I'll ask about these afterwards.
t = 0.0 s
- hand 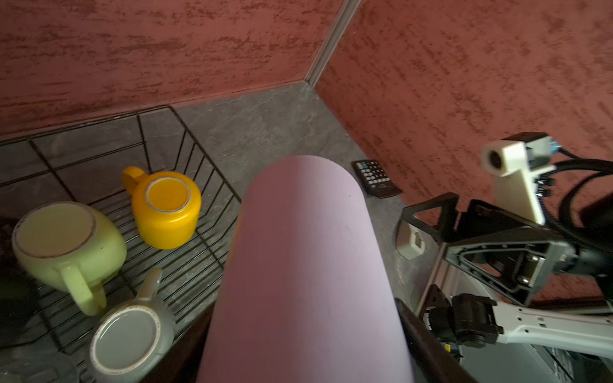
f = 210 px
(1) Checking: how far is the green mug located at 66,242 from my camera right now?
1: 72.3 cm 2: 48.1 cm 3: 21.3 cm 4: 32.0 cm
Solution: 3
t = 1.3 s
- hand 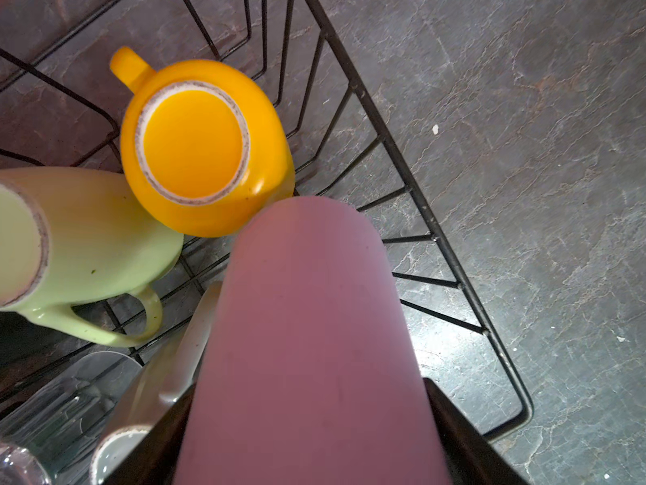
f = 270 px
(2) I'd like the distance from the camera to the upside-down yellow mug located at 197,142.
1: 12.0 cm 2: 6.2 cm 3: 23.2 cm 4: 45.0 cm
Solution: 1
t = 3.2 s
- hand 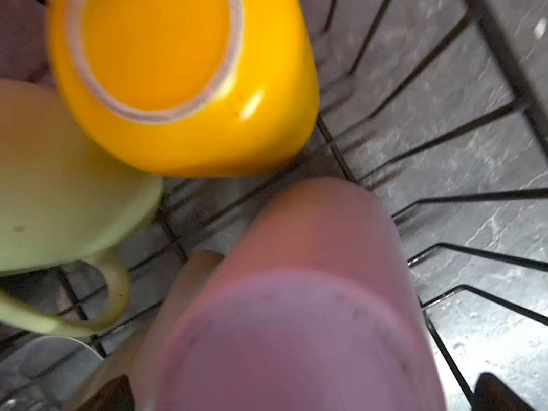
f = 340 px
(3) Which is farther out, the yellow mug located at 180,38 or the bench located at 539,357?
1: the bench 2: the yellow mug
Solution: 1
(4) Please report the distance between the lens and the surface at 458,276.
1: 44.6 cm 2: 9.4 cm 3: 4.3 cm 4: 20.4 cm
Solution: 4
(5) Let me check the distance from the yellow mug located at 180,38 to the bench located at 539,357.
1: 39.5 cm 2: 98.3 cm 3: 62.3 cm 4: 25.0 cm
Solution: 4
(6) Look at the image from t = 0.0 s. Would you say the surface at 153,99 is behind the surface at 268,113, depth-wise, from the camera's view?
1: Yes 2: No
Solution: 2
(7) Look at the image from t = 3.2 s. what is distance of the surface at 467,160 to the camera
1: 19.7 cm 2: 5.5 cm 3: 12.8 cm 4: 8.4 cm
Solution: 1
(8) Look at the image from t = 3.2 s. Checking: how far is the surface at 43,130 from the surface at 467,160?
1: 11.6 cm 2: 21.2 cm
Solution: 2
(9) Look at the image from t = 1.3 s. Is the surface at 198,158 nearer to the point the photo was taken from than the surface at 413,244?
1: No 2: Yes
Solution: 2
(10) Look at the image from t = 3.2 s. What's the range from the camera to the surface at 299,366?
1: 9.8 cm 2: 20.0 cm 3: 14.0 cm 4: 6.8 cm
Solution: 4
